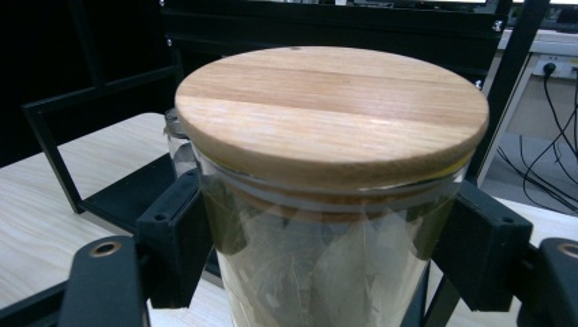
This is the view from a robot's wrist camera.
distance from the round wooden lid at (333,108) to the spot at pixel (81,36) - 36.2 cm
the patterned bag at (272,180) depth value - not visible
